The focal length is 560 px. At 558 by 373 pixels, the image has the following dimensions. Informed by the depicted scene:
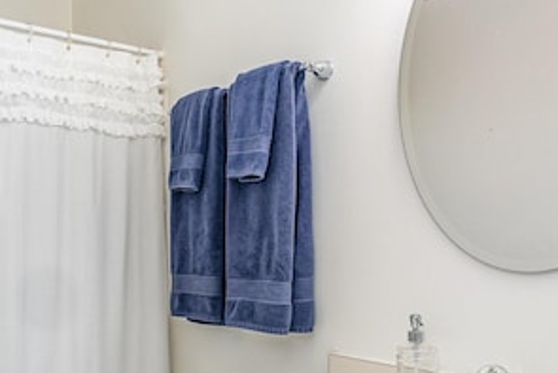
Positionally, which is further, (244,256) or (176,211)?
(176,211)

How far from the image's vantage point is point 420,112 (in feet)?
4.38

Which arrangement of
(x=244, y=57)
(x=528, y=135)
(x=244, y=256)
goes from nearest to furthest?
(x=528, y=135) → (x=244, y=256) → (x=244, y=57)

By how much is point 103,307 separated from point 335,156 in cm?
94

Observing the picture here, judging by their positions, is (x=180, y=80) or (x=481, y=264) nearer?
(x=481, y=264)

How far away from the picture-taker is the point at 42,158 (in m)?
1.72

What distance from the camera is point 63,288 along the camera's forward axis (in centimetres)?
172

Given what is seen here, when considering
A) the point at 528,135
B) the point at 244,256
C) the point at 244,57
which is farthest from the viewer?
the point at 244,57

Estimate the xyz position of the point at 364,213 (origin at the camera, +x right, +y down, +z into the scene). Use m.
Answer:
(0.20, 0.07, 1.42)

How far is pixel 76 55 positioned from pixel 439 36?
3.74 ft

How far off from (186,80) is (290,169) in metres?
0.72

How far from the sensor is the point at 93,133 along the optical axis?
1.85 metres

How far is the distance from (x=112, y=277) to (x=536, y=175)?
1.29 metres

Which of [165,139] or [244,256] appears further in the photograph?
[165,139]

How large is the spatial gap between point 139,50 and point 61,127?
1.44ft

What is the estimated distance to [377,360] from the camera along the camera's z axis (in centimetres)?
135

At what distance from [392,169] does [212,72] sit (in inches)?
30.4

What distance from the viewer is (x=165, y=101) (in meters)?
2.08

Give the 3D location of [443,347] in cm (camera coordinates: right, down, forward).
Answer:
(35, 35, 125)

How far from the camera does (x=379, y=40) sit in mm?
1422

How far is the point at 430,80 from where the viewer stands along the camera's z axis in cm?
133

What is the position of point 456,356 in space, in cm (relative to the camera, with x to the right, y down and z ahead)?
(37, 37, 123)

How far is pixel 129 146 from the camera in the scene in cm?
195
